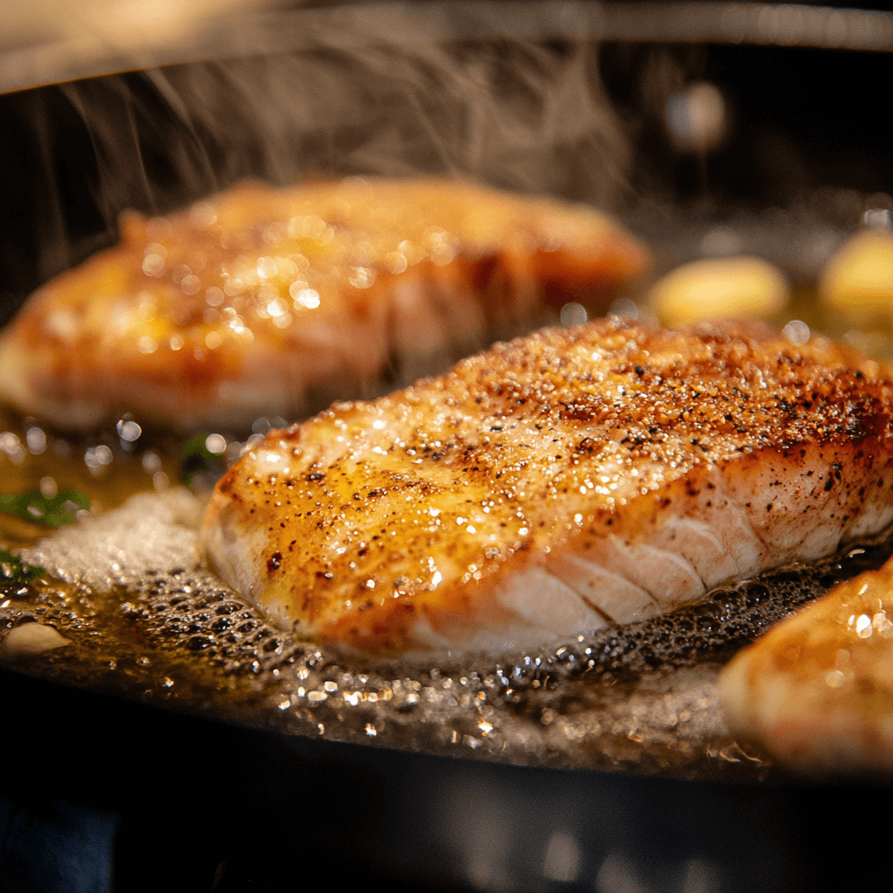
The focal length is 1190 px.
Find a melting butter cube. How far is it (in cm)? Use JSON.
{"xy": [719, 291], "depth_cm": 21.8}
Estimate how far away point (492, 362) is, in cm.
17.3
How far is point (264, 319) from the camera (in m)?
0.199
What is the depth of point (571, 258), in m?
0.219
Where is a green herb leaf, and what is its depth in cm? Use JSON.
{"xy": [195, 458], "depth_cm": 19.1}
